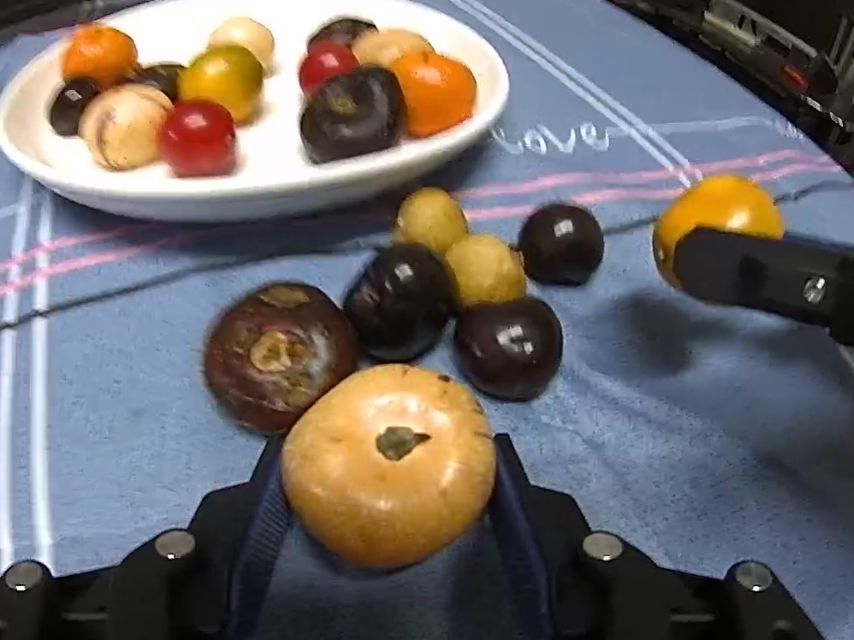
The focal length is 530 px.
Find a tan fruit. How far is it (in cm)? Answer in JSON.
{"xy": [388, 466], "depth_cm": 9.9}
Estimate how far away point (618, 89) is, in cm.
29.8
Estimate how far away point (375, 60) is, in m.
0.24
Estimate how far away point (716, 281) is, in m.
0.11
